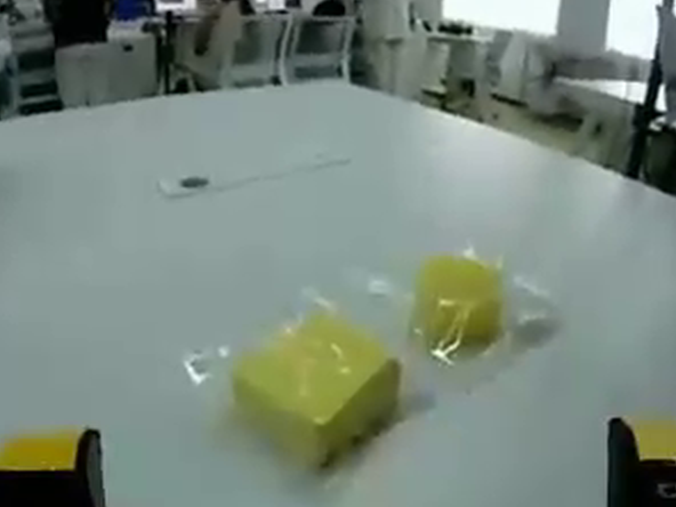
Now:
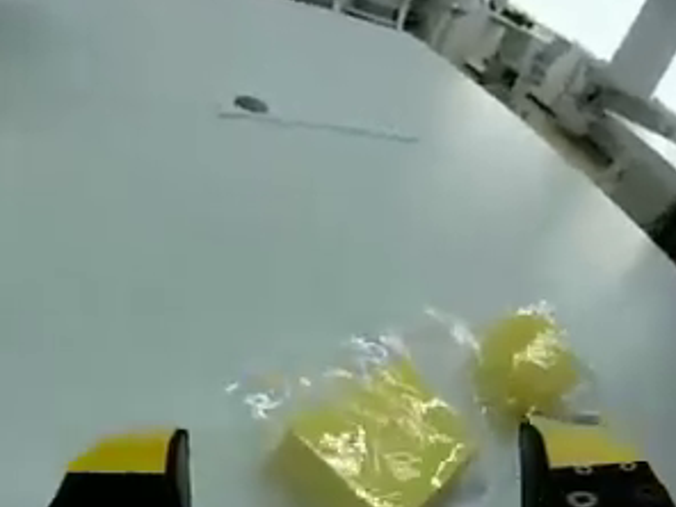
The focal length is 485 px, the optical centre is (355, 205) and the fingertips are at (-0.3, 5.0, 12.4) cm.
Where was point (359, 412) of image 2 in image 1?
[293, 352]
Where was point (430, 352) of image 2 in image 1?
[360, 305]
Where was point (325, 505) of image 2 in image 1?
[278, 432]
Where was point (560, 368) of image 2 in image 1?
[484, 284]
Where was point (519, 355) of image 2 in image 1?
[443, 285]
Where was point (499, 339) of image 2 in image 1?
[424, 280]
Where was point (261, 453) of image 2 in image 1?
[223, 410]
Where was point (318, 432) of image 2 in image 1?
[259, 374]
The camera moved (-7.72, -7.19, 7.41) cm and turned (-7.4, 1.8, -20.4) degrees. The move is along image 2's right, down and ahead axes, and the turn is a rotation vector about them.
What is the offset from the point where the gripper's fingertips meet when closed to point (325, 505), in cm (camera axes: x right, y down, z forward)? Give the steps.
Same point in image 1: (278, 432)
Lens distortion: too large to triangulate
Depth: about 20.0 cm
Right of the camera: about -1.4 cm
Down from the camera: about 14.4 cm
From the fingertips = (right, down, depth) - fingertips = (-1.4, 14.4, 20.0) - (-0.3, 5.0, 12.4) = (-1.1, 9.4, 7.6) cm
Between the fingers? no
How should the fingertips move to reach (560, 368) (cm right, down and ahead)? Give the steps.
Same point in image 1: (484, 284)
Lens distortion: too large to triangulate
Depth: about 31.6 cm
Right of the camera: about 15.0 cm
Down from the camera: about 11.9 cm
From the fingertips = (right, down, depth) - fingertips = (15.0, 11.9, 31.6) - (-0.3, 5.0, 12.4) = (15.3, 6.9, 19.2) cm
Between the fingers? no
